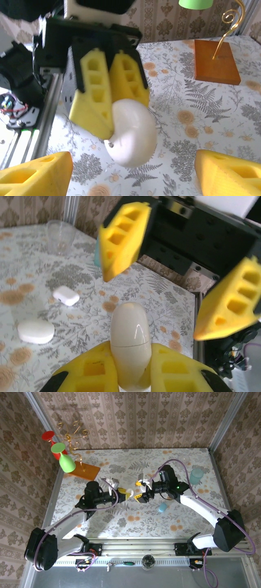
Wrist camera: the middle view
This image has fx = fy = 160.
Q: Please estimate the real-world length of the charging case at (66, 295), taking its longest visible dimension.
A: Roughly 2.2 inches at its longest.
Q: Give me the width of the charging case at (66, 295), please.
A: Somewhere near 1.5 inches.
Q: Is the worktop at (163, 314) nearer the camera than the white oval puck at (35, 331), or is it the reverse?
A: The white oval puck is closer.
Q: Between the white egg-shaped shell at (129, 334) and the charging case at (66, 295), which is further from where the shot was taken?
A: Probably the charging case.
